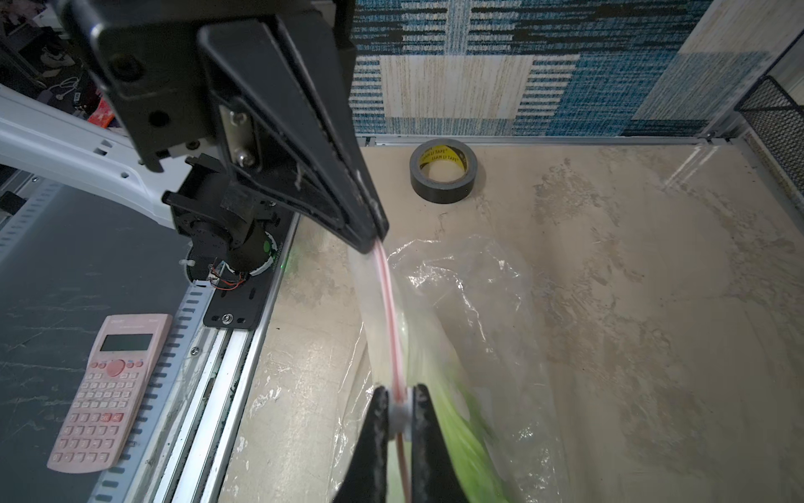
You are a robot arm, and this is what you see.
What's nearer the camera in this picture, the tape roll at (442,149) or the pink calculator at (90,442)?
The pink calculator.
